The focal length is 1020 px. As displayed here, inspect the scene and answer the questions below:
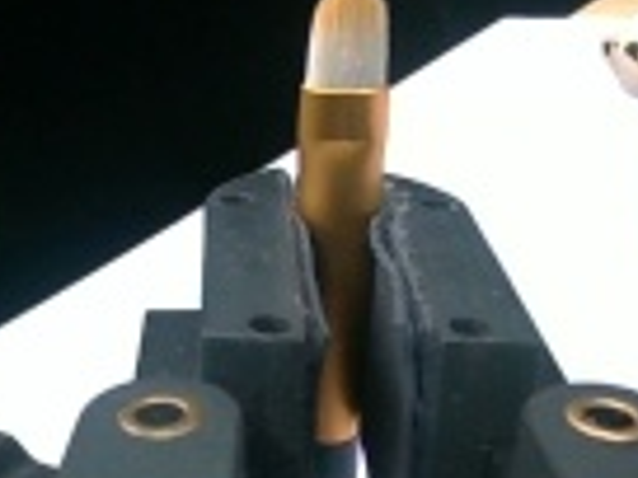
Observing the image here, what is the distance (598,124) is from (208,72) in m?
0.788

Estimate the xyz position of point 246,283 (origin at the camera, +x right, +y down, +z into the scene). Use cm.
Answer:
(-0.6, 0.4, 8.8)

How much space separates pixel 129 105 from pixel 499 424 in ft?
3.606

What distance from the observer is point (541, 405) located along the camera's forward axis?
7.6 centimetres

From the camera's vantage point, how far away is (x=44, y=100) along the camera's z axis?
1.089 meters

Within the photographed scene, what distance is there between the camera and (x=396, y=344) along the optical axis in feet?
0.292

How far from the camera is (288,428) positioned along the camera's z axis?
0.081 metres

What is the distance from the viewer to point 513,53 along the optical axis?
22.68 inches

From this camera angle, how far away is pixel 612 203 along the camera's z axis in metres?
0.392

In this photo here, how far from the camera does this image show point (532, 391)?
0.270ft

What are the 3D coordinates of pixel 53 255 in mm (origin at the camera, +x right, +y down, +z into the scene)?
(-298, 18, 1126)

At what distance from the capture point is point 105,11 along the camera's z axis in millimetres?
1111

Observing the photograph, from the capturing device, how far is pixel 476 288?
8.9 centimetres

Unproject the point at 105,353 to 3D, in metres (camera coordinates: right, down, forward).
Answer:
(-0.092, 0.049, 0.432)

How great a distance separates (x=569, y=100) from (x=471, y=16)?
93.1 centimetres
